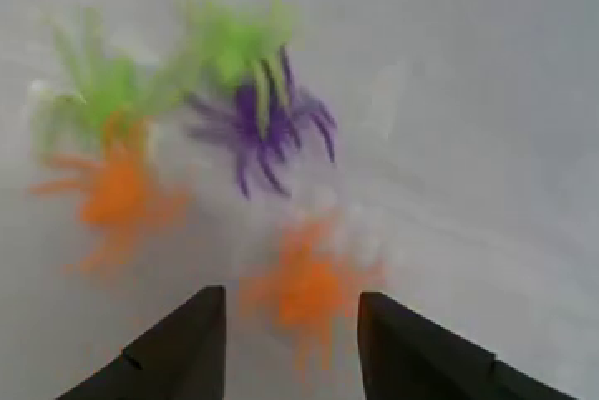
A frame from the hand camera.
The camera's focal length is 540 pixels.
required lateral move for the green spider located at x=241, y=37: left
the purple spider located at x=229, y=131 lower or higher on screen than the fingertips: higher
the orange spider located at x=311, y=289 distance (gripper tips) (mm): 19
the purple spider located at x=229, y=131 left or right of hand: left
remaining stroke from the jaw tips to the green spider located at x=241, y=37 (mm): 38
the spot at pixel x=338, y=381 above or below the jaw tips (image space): below
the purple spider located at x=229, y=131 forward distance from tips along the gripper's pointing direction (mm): 29
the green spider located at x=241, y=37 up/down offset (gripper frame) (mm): 51 up
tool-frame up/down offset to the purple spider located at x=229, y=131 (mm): 30 up
